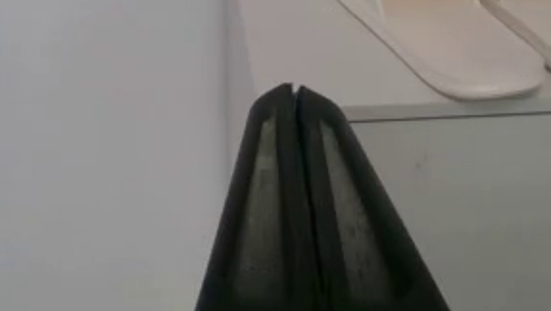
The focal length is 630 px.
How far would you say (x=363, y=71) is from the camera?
348 millimetres

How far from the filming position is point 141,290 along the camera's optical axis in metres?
0.81

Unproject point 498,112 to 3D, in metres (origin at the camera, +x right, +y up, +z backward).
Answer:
(0.120, 0.024, -0.342)

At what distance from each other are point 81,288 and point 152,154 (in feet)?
0.77

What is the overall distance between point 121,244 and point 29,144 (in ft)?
0.57

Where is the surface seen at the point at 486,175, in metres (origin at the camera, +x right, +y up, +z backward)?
(0.123, -0.011, -0.371)

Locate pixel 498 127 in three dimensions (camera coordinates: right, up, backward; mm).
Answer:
(122, 16, -349)

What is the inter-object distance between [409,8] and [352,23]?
1.45 inches

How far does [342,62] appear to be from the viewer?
13.94 inches

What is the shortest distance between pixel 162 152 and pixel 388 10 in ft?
1.19

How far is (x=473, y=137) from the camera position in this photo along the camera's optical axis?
35.0 centimetres

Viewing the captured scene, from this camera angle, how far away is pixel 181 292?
816mm

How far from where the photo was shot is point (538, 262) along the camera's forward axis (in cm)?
43.8

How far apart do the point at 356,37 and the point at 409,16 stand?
34 millimetres

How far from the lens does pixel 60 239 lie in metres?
0.73

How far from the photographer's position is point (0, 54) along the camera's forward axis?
57.9 cm

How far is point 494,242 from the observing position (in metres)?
0.41
